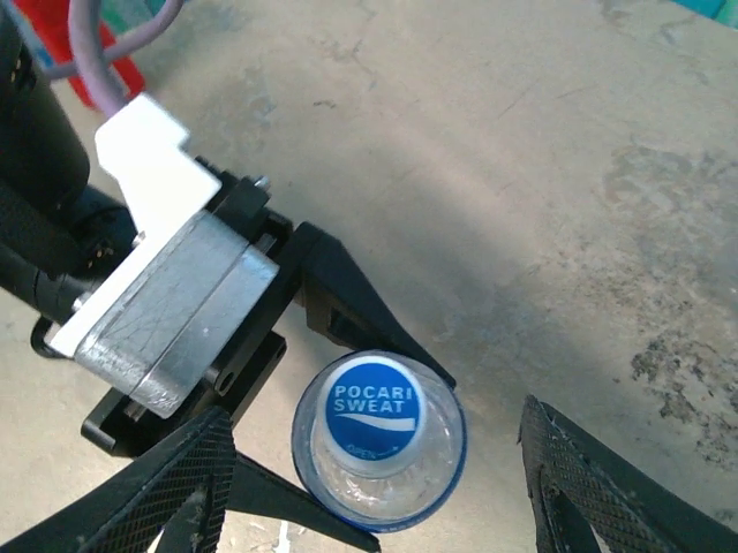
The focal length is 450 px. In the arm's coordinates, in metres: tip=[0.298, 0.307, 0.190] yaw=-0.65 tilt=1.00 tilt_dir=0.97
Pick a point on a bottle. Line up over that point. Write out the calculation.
Bottle: pixel (381, 425)
Going straight down, the gripper lands at: (382, 443)
Gap right in the image ~ -0.001 m
Gap up in the image ~ 0.004 m
Image right, in the arm's axes = (cos(yaw), sin(yaw)) = (cos(-0.65), sin(-0.65)) = (0.796, -0.605)
Image up, in the arm's axes = (-sin(yaw), cos(yaw)) = (0.605, 0.796)
Move = gap right * image right + gap up * image up = -0.001 * (0.796, -0.605) + 0.004 * (0.605, 0.796) = (0.002, 0.004) m
Target = tip + move = (0.298, 0.307) + (0.002, 0.004) = (0.300, 0.311) m
Length of the move = sqrt(0.002**2 + 0.004**2) = 0.004 m
Lined up already (within 0.02 m)? 0.004 < 0.02, so yes
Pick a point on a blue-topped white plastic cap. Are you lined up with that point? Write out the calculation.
Blue-topped white plastic cap: pixel (373, 398)
Going straight down, the gripper lands at: (382, 443)
Gap right in the image ~ -0.003 m
Gap up in the image ~ 0.012 m
Image right, in the arm's axes = (cos(yaw), sin(yaw)) = (cos(-0.65), sin(-0.65)) = (0.796, -0.605)
Image up, in the arm's axes = (-sin(yaw), cos(yaw)) = (0.605, 0.796)
Move = gap right * image right + gap up * image up = -0.003 * (0.796, -0.605) + 0.012 * (0.605, 0.796) = (0.005, 0.011) m
Target = tip + move = (0.298, 0.307) + (0.005, 0.011) = (0.303, 0.318) m
Length of the move = sqrt(0.005**2 + 0.011**2) = 0.012 m
Lined up (within 0.02 m)? 0.012 < 0.02, so yes
